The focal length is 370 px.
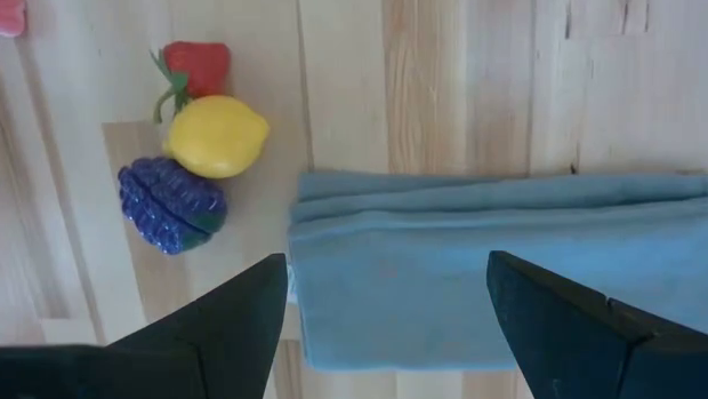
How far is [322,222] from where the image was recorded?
0.697ft

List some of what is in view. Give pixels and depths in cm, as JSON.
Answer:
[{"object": "folded grey cloth", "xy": [409, 286], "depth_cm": 21.9}, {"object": "lemon", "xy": [217, 135], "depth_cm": 18.5}, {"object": "strawberry", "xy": [194, 65], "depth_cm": 18.8}]

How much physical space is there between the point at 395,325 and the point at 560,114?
151 mm

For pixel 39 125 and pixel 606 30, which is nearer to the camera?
pixel 606 30

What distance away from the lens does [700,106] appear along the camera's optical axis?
0.189 m

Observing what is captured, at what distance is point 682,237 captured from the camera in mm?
181

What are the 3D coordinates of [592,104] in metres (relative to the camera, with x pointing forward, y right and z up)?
(0.195, 0.126, 0.050)

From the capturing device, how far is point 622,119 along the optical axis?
0.639 ft

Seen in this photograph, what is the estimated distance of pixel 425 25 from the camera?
0.638 feet

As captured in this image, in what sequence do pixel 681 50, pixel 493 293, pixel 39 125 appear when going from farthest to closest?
pixel 39 125
pixel 681 50
pixel 493 293

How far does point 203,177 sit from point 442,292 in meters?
0.151

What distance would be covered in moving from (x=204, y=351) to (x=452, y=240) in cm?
16.6

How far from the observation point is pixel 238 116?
187 millimetres

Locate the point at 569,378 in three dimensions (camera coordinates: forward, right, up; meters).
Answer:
(0.072, 0.043, -0.035)

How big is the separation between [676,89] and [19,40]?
1.216ft

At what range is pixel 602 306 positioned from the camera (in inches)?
2.74

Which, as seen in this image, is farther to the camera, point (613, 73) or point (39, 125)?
point (39, 125)

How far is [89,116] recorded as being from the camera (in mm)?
228
